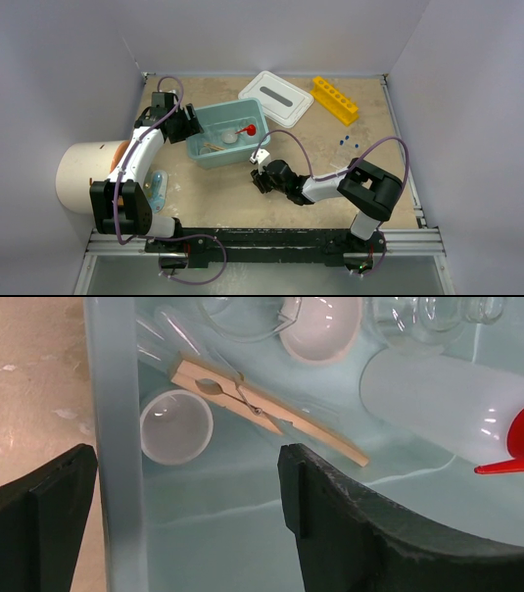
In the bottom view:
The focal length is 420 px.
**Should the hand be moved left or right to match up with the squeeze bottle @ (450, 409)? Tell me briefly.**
Going by the photo, right.

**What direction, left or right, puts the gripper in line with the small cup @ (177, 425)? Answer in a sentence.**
For the small cup @ (177, 425), it's left.

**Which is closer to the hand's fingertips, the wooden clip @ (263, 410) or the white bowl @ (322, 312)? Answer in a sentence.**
Closest is the wooden clip.

